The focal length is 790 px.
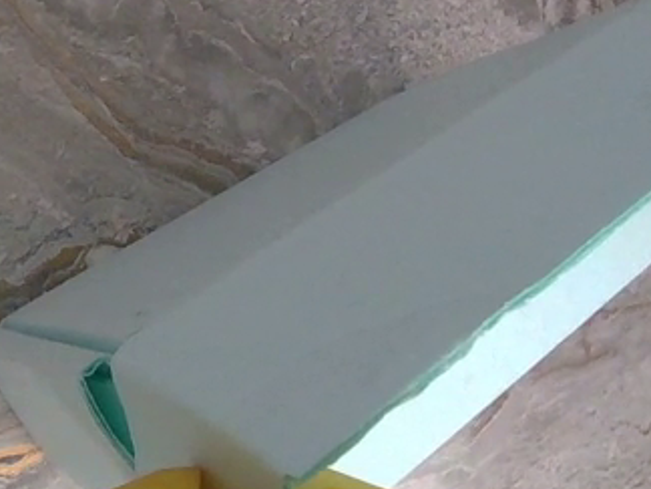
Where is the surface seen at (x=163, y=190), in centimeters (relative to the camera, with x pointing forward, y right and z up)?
(21.4, -4.5, 1.5)

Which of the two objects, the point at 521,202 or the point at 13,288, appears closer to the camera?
the point at 521,202

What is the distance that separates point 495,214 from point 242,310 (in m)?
0.04

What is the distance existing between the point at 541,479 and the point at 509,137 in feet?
0.68

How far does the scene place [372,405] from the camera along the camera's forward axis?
87mm

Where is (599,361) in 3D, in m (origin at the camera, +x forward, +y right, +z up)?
(0.321, 0.105, -0.045)

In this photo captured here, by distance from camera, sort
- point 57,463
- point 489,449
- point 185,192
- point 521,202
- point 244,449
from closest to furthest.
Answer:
point 244,449, point 521,202, point 57,463, point 185,192, point 489,449

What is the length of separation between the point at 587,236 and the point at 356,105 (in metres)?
0.15

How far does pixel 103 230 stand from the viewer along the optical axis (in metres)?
0.20

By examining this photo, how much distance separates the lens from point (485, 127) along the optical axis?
136mm

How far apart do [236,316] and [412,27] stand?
0.598ft

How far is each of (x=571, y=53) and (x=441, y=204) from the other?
2.15 inches

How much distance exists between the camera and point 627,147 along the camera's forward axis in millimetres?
122

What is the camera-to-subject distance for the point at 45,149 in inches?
7.69

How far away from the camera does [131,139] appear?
0.685 ft

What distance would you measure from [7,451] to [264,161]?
0.11m

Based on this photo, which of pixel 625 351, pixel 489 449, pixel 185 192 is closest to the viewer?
pixel 185 192

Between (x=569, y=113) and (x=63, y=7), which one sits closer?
(x=569, y=113)

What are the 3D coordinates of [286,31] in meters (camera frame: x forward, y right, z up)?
(0.235, -0.012, 0.064)

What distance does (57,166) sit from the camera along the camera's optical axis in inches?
7.76

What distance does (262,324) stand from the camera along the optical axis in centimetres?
10.3

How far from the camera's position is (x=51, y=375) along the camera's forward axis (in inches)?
5.56

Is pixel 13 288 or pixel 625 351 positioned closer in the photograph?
pixel 13 288
